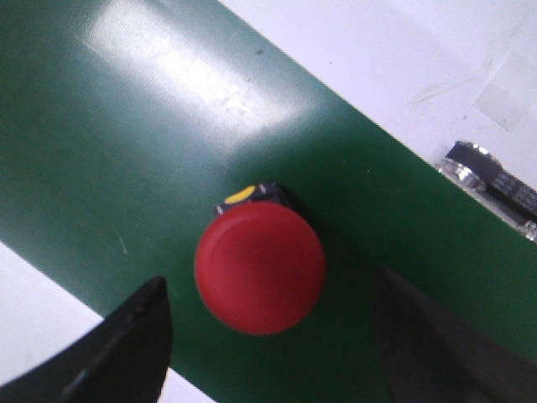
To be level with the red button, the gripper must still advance two centimetres.
